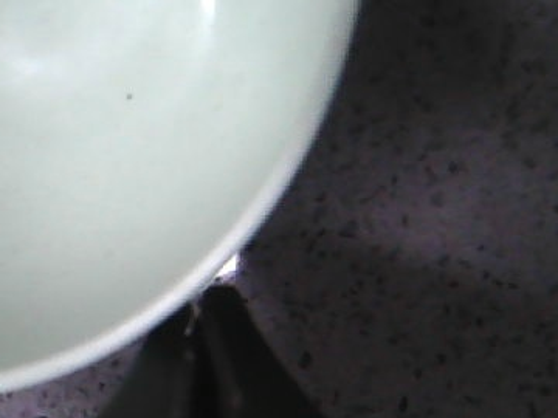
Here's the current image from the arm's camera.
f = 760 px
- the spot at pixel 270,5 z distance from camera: 5 inches
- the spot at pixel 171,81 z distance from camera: 6 inches
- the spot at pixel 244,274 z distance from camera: 6 inches
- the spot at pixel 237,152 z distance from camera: 5 inches
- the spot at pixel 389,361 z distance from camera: 6 inches
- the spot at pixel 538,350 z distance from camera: 6 inches
